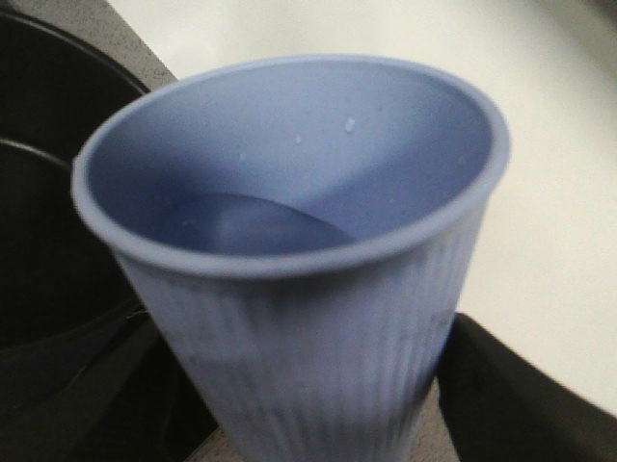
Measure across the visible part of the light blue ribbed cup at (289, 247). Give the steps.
Actual span ≈ 6.7 cm
Endpoints: (73, 174), (455, 303)
Span in the image = √((455 - 73)² + (303 - 174)²) = 403 px
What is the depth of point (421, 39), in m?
0.35
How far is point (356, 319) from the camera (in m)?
0.07
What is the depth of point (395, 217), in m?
0.12
